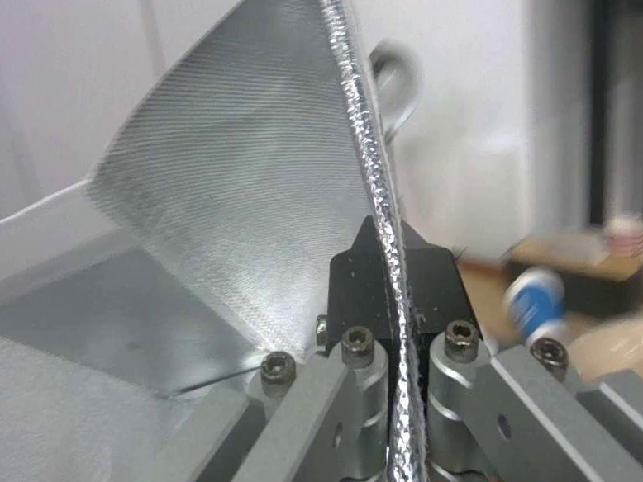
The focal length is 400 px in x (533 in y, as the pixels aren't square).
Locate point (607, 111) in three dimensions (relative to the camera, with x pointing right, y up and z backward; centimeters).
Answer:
(60.7, 20.6, -80.6)

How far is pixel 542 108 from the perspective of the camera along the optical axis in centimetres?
81.5

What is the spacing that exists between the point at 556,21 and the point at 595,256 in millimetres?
399

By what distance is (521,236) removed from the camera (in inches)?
33.30

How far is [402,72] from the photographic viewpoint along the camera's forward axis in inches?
30.91

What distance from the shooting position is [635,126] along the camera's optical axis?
1107mm

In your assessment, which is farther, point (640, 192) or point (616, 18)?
point (640, 192)

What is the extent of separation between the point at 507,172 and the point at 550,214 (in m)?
0.15

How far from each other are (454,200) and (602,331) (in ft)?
1.52

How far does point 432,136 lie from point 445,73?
13.1 centimetres

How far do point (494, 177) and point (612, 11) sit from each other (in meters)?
0.33

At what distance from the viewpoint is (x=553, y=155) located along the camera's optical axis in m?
0.85

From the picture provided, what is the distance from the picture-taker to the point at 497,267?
36.69 inches

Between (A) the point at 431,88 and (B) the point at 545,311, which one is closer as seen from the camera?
(B) the point at 545,311

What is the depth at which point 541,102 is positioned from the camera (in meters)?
0.81

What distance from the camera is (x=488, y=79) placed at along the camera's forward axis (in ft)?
2.61

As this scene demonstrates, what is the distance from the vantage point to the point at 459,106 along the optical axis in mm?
879

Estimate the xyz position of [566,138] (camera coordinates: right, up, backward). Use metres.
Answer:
(0.560, 0.176, -0.878)

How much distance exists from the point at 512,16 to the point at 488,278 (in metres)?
0.47

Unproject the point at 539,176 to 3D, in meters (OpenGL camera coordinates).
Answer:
(0.466, 0.104, -0.829)

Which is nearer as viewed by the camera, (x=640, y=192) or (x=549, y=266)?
(x=549, y=266)
